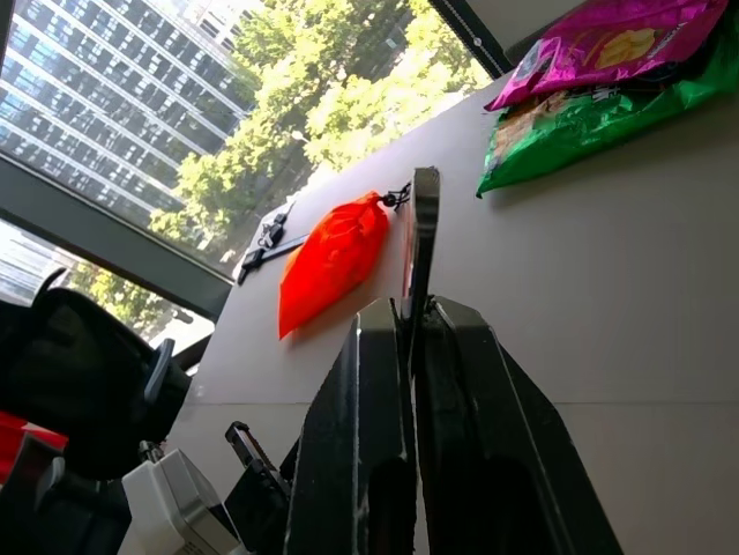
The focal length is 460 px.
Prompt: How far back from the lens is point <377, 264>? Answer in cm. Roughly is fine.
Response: Its depth is about 51 centimetres.

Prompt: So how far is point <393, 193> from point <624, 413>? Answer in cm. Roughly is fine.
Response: Just about 36 centimetres.

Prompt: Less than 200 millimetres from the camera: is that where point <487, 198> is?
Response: No

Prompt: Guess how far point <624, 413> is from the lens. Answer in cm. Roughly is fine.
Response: Its depth is about 25 centimetres.

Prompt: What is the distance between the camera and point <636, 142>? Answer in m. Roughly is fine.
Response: Close to 0.33 metres.

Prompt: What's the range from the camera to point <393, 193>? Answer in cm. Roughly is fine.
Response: Roughly 54 centimetres.

